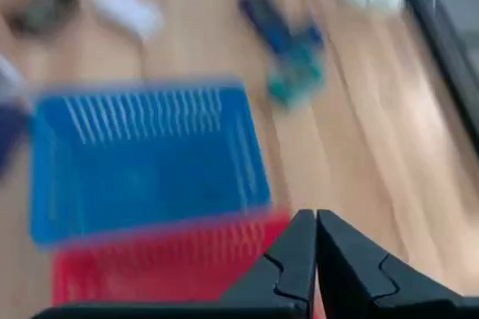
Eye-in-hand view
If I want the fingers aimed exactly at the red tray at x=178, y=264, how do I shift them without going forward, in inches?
Go 3.9 in left and 4.5 in down.
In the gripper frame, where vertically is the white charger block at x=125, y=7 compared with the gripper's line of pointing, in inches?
Estimate: 3.3 in up.
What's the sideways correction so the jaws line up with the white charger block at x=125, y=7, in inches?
Just about 7.0 in left.
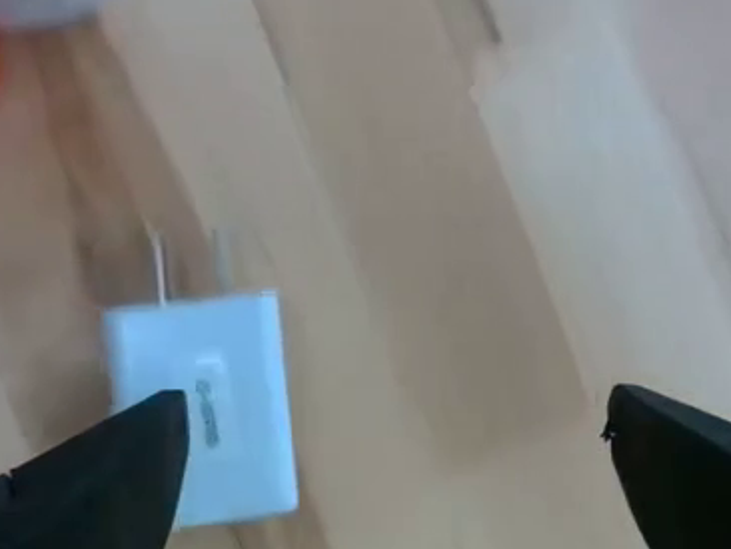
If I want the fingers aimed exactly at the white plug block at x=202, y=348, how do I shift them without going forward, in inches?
Go 1.7 in left and 0.0 in up.
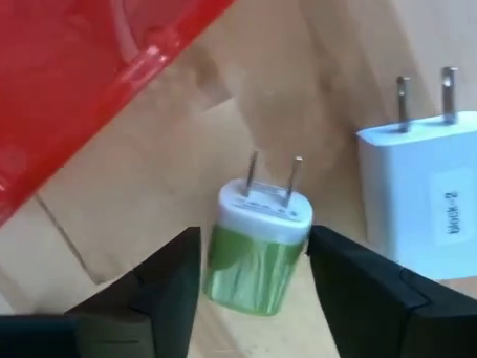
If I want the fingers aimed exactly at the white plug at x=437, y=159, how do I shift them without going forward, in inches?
Go 1.9 in right and 1.2 in up.
